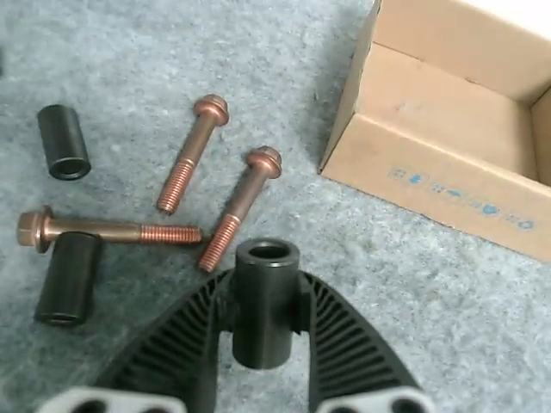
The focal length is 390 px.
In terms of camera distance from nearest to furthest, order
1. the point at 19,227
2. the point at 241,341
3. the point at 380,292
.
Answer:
the point at 241,341 < the point at 19,227 < the point at 380,292

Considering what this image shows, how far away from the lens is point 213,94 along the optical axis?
0.216 metres

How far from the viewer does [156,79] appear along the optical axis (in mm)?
231

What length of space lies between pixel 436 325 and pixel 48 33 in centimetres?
27.0

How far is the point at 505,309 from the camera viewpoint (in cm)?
20.9

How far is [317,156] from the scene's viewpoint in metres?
0.232

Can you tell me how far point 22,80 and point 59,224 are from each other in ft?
0.319

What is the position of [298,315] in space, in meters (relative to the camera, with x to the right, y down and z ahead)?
(0.004, 0.033, 0.119)

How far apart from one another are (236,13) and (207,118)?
11.5 centimetres

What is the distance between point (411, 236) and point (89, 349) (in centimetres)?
16.6

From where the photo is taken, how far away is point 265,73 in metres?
0.257

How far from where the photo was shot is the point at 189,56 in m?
0.248

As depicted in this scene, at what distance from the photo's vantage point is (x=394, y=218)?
0.222 metres

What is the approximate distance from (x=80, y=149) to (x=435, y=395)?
19.8cm

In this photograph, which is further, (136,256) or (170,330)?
(136,256)

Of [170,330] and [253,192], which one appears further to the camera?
[253,192]

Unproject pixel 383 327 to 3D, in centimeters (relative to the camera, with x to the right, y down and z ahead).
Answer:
(4.7, 5.8, 18.6)

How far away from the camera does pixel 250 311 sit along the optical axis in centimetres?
11.5

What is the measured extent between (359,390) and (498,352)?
0.494 feet

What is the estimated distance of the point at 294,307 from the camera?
120 millimetres

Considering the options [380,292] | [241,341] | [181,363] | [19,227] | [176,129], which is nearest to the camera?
[181,363]

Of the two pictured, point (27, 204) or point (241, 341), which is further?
point (27, 204)

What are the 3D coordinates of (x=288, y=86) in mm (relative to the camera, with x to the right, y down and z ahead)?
(2, -80, 257)
